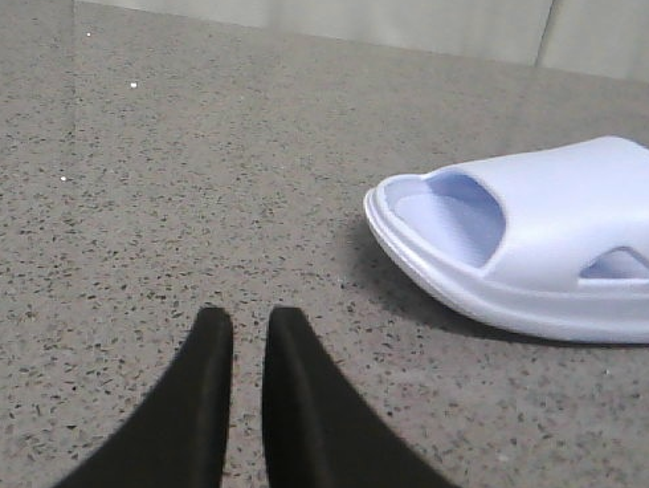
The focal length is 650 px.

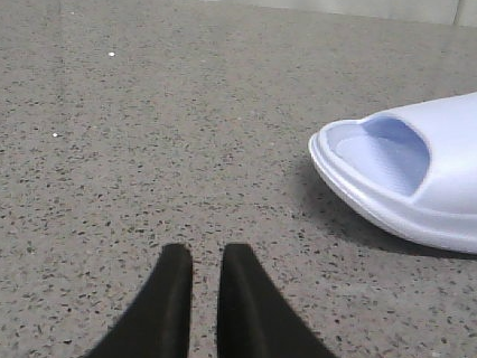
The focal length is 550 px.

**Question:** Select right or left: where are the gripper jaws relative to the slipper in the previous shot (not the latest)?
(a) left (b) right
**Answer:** a

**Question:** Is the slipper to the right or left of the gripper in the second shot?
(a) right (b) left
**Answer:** a

